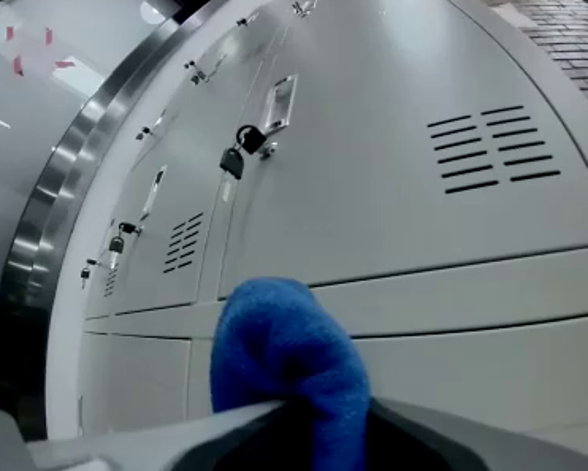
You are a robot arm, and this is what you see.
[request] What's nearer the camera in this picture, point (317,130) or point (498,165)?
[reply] point (498,165)
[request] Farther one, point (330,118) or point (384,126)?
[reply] point (330,118)
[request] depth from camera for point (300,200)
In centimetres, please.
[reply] 17.8
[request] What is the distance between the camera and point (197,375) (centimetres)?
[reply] 17.0
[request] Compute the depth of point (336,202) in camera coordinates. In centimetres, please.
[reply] 15.6
